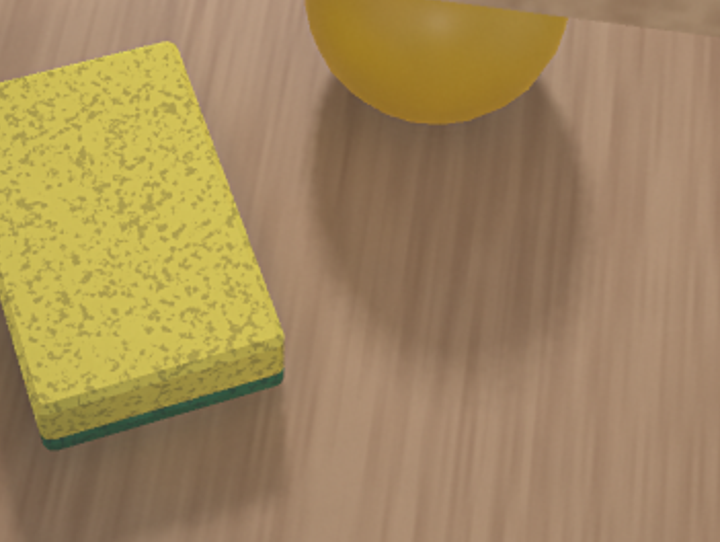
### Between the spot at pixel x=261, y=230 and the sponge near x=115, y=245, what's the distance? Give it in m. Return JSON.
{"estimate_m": 0.048}

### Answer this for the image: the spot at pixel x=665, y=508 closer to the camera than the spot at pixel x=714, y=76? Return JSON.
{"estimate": true}

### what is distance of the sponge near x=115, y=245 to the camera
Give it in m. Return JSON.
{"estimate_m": 0.437}

